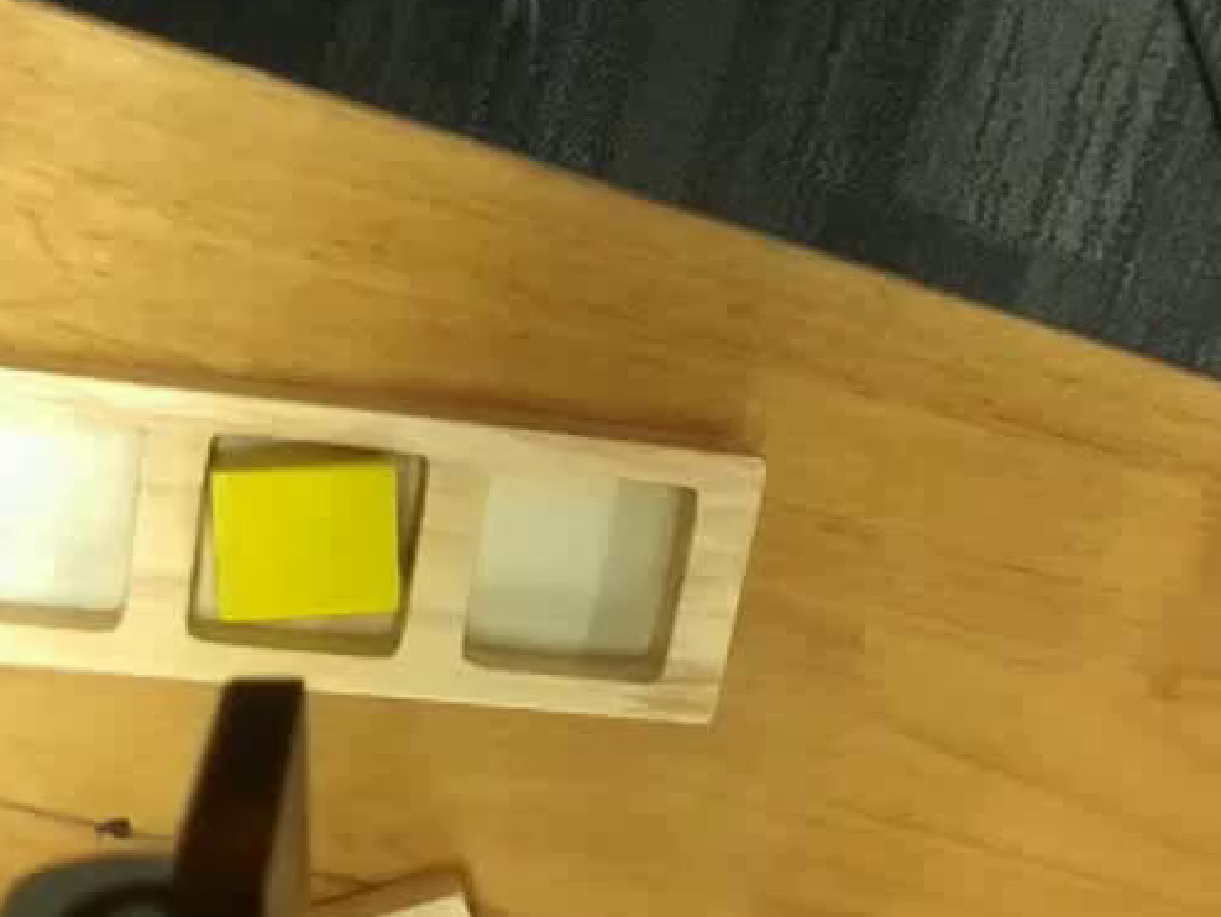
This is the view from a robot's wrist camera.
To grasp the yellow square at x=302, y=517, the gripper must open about 33 mm.
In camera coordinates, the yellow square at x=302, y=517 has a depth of 316 mm.
